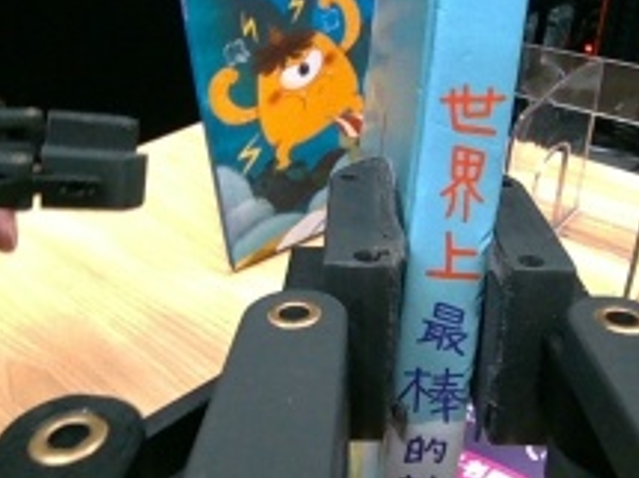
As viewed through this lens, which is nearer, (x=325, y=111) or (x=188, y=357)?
(x=188, y=357)

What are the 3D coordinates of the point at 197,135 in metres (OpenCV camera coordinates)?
(-0.120, -0.105, 0.650)

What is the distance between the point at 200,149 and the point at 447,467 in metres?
0.560

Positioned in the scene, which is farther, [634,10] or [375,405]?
[634,10]

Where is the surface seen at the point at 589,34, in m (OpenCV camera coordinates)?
(0.841, -0.637, 1.910)

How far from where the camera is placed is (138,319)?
1.366ft

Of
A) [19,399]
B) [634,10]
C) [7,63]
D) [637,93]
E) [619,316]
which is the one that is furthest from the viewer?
[634,10]

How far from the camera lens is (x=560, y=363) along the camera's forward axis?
75 millimetres

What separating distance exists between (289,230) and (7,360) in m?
0.191

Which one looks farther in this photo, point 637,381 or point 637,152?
point 637,152

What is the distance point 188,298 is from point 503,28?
0.379 metres

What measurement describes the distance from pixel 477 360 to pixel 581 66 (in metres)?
0.403

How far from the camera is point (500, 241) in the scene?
0.082m

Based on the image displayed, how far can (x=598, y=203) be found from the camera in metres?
0.507

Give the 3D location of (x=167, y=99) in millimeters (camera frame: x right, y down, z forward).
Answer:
(-325, -304, 1407)

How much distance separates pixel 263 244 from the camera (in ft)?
1.495

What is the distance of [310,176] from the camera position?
1.501ft

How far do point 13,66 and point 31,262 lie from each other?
71.9 cm

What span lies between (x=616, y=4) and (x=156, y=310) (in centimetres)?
189.8

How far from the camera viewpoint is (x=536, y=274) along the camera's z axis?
0.249 ft

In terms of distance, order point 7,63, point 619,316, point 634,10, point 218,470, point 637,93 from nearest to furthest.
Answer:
point 218,470
point 619,316
point 637,93
point 7,63
point 634,10

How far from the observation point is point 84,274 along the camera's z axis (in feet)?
1.502

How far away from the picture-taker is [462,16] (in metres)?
0.072
